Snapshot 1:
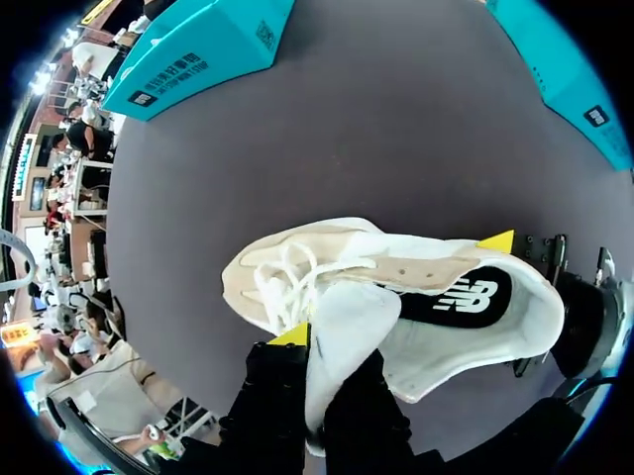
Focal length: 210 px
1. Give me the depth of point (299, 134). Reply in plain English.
Approximately 208 millimeters.
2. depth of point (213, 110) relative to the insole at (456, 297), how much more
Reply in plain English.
Roughly 101 millimeters farther from the camera.
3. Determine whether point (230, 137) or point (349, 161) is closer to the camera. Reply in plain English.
I'd say point (349, 161).
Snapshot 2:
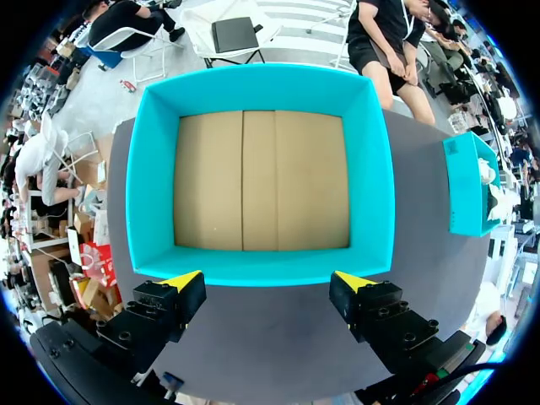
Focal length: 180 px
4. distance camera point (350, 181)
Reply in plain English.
Point (350, 181) sits about 325 millimeters away.
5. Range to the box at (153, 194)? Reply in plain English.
258 millimeters, roughly.
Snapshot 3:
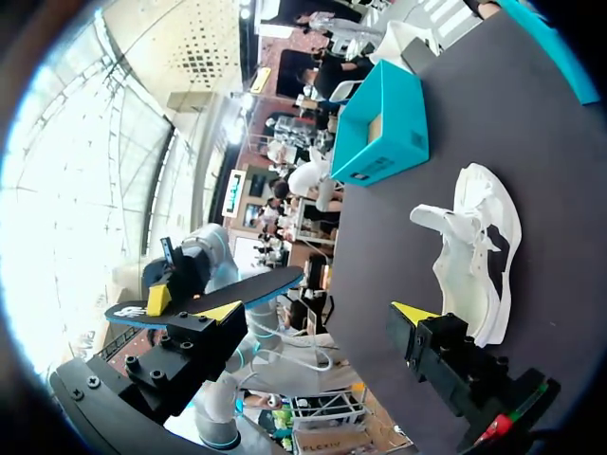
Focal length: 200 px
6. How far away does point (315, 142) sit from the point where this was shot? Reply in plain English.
Looks like 4350 millimeters.
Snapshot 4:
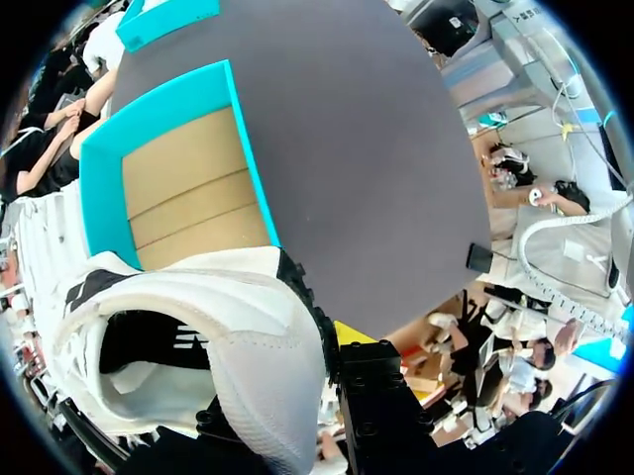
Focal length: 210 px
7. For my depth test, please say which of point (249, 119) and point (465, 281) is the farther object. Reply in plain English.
Point (465, 281) is farther.
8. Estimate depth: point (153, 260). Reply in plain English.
320 millimeters from the camera.
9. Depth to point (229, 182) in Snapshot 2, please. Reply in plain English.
About 329 millimeters.
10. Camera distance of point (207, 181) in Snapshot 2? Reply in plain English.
Somewhere near 329 millimeters.
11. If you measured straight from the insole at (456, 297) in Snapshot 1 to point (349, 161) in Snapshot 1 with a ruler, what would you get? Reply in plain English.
Estimated: 161 millimeters.
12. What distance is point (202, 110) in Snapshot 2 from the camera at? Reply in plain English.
Roughly 311 millimeters.
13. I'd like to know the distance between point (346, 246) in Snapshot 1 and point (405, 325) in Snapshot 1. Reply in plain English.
roughly 87 millimeters
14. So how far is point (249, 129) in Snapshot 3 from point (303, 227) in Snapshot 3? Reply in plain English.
About 4587 millimeters.
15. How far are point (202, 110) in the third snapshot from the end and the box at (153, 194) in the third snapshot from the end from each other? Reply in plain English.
About 195 millimeters, straight-line.
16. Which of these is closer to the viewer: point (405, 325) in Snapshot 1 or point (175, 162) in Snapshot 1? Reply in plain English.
It's point (405, 325) in Snapshot 1.
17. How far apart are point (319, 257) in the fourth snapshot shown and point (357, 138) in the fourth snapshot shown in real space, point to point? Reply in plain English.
Straight line: 261 millimeters.
